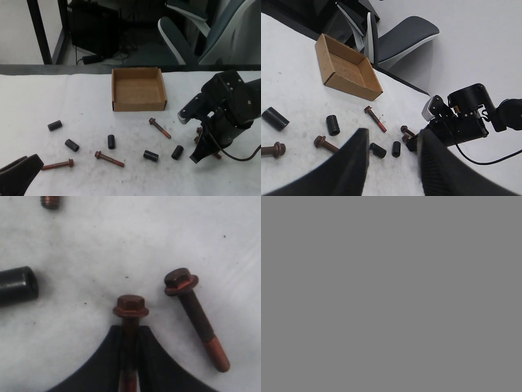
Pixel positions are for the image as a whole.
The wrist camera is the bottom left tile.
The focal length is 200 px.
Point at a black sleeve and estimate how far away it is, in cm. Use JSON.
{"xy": [16, 286], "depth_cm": 9.4}
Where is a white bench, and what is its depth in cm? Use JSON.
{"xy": [122, 245], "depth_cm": 11.6}
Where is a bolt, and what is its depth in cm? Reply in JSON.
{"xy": [130, 307], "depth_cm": 10.7}
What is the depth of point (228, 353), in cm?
13.7
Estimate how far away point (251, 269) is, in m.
0.13
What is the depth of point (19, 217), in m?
0.10
